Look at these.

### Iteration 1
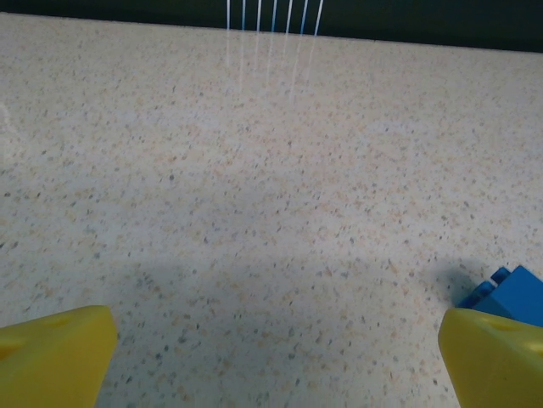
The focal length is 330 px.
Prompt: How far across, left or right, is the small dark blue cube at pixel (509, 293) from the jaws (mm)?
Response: 113 millimetres right


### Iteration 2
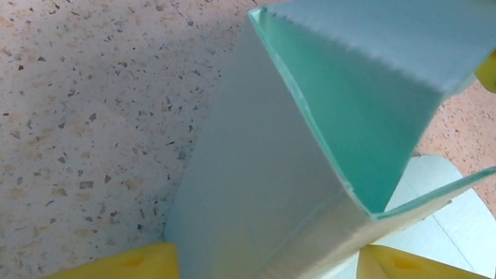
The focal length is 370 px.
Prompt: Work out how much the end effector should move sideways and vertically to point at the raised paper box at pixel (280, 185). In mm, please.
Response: 2 millimetres right / 31 millimetres up


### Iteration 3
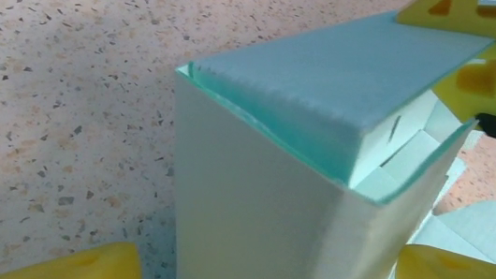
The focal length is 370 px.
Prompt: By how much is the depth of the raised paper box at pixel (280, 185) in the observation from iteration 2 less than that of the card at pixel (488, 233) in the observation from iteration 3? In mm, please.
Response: 157 millimetres


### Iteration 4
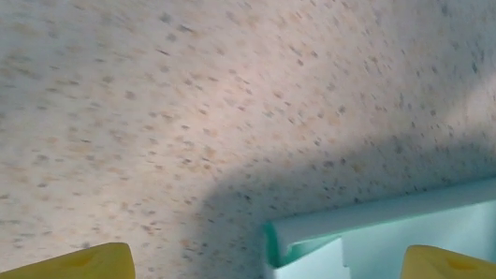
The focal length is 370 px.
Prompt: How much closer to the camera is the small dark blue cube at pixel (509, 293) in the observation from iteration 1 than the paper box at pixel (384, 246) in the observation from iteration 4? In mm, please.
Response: 36 millimetres

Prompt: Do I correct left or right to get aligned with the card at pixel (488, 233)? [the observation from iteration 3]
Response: Right


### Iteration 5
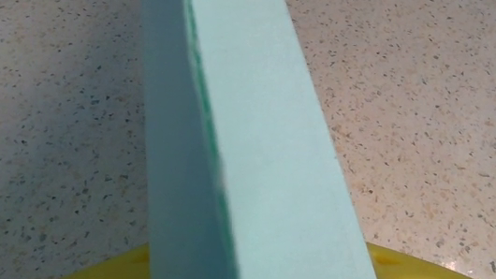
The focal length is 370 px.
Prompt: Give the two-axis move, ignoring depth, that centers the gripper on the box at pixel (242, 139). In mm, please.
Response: 5 millimetres left / 38 millimetres up

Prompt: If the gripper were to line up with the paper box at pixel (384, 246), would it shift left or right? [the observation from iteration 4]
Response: Right

